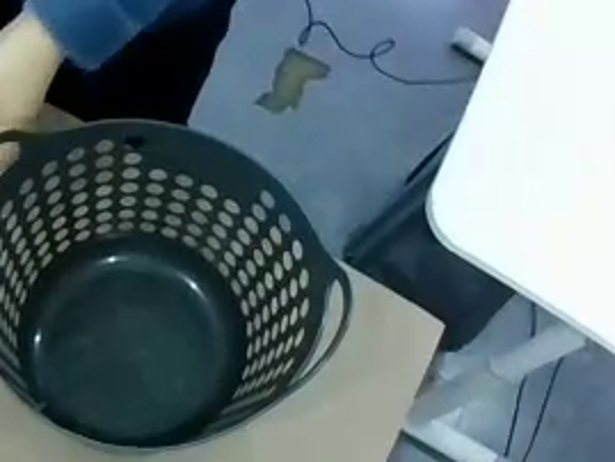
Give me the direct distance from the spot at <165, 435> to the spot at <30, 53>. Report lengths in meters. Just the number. 0.330
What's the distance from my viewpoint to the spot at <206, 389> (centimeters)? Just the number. 72.1
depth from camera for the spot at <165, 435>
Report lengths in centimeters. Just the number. 66.9
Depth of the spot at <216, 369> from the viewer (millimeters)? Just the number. 731
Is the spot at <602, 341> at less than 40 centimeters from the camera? No.
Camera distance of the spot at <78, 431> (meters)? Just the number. 0.591
